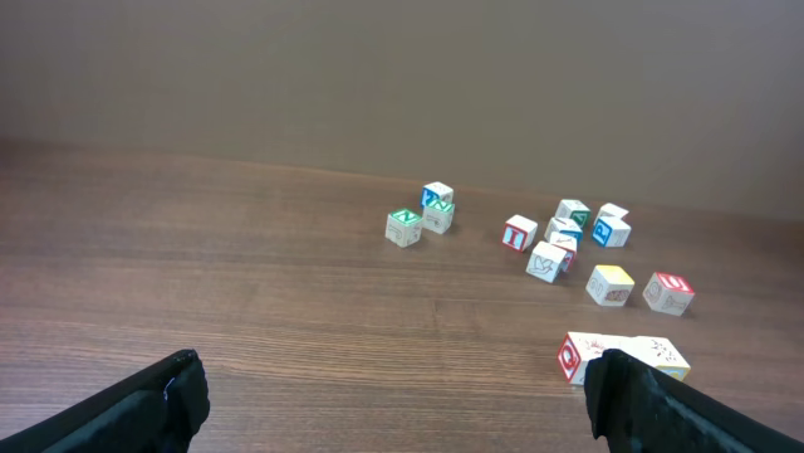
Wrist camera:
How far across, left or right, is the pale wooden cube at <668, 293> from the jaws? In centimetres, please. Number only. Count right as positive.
27.0
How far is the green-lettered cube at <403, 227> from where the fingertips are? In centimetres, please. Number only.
35.5
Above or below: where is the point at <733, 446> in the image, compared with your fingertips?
Below.
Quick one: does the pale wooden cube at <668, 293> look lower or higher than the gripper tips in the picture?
Higher.
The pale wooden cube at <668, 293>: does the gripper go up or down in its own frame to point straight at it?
down
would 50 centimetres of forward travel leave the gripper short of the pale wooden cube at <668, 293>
No.
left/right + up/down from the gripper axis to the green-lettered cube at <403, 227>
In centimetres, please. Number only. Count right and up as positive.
[0.2, -12.5]
